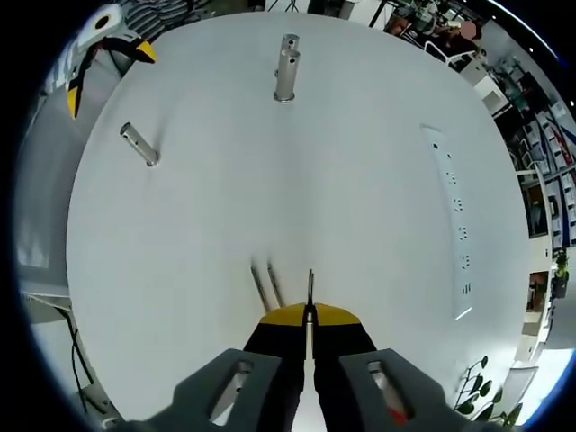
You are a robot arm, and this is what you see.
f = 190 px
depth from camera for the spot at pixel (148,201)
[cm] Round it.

15 centimeters or so.

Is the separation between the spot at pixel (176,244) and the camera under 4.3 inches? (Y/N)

N.

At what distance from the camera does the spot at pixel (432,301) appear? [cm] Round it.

I'd estimate 18 centimeters.

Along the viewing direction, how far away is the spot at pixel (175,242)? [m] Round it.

Roughly 0.15 meters from the viewpoint.

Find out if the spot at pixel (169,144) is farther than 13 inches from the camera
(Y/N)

N.

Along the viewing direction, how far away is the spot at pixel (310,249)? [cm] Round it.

The spot at pixel (310,249) sits about 17 centimeters away.

